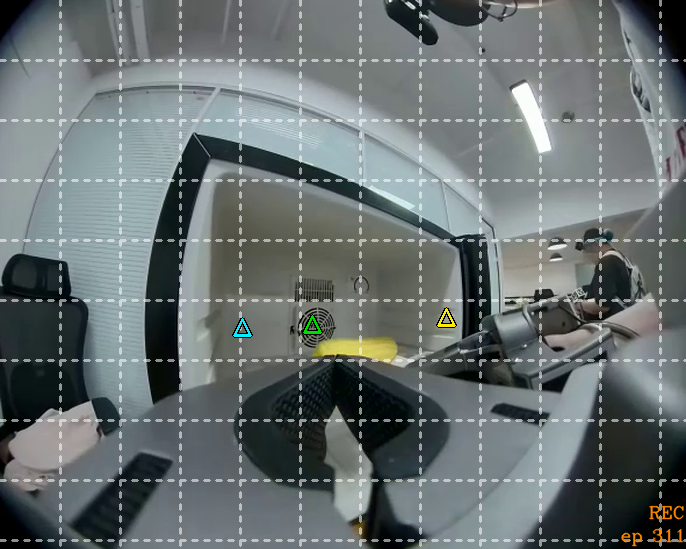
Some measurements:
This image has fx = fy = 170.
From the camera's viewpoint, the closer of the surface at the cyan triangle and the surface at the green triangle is the surface at the cyan triangle.
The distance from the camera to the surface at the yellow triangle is 29cm.
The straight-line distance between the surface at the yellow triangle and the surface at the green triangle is 25cm.
